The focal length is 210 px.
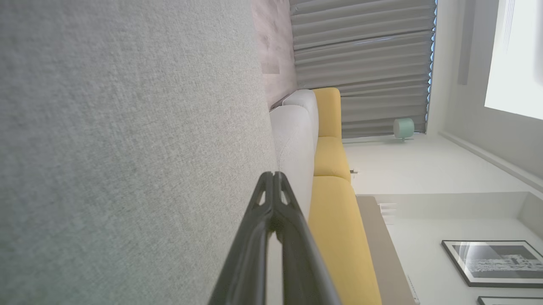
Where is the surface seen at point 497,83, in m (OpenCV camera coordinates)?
(2.538, -0.888, 2.186)

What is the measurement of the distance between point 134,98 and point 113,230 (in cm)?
7.5

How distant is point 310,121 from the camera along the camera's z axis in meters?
1.622

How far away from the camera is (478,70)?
2432 mm

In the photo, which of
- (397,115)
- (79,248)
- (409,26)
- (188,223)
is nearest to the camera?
(79,248)

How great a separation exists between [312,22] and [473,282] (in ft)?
11.321

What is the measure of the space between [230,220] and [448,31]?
3.992 meters

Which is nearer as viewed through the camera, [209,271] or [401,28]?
[209,271]

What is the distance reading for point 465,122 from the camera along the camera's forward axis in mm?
2748

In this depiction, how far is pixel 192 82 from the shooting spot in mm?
168

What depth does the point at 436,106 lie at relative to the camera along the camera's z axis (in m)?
3.114

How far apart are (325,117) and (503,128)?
192.5cm

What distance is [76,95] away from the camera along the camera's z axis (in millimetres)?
93

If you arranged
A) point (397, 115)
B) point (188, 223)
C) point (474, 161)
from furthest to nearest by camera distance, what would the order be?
point (397, 115)
point (474, 161)
point (188, 223)

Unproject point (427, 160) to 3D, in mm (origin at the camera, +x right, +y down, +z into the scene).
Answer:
(1854, -21, 2426)

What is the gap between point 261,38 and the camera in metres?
1.604

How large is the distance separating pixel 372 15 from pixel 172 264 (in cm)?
376.6

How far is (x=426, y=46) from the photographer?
2.862 meters

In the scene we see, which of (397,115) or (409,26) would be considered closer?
(409,26)

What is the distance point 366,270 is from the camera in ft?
2.954

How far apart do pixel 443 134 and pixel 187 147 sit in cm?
405.2

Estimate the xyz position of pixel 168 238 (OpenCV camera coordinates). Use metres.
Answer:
(-0.070, 0.052, 0.140)

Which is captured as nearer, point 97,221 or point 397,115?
point 97,221
